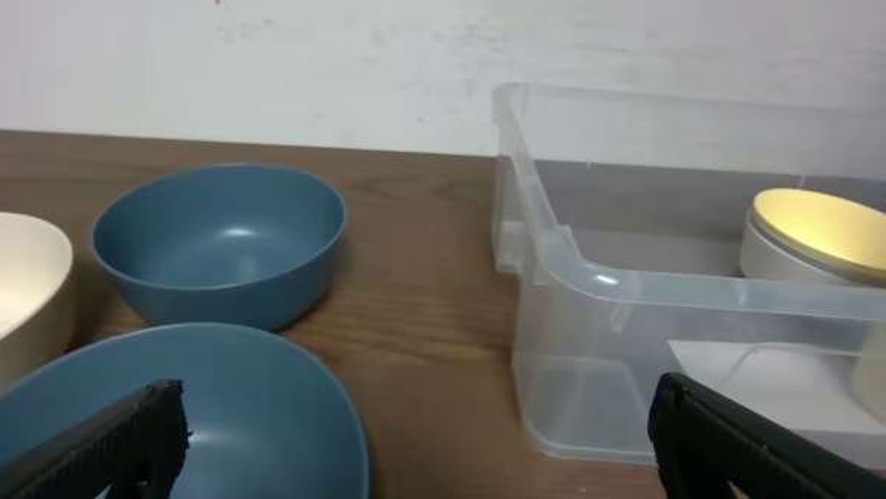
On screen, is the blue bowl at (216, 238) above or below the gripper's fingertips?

Above.

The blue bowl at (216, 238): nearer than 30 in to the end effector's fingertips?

Yes.

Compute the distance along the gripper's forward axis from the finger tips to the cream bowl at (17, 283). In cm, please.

20.8

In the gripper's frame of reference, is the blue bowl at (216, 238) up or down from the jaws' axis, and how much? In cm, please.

11.3 down

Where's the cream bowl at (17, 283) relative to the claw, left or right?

left

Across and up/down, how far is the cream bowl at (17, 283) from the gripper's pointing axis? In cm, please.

26.7 to the left; 10.6 down

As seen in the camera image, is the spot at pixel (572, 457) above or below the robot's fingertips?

Below.

